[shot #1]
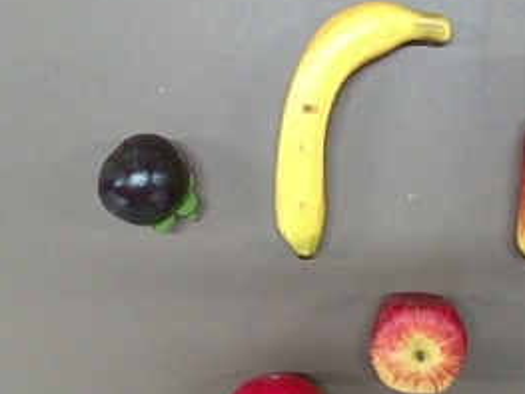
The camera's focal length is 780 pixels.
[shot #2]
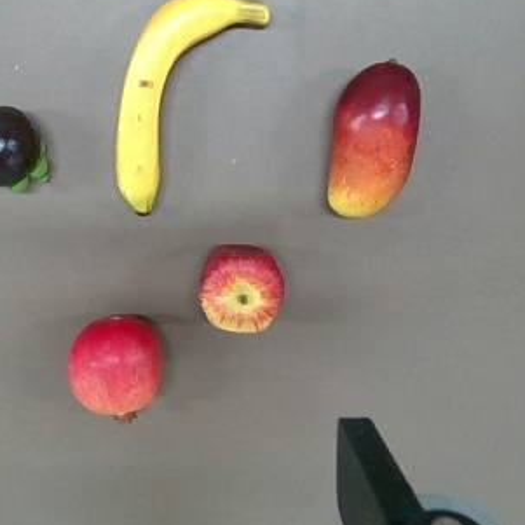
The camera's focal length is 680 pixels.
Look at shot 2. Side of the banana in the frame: left.
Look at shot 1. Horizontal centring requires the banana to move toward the left.
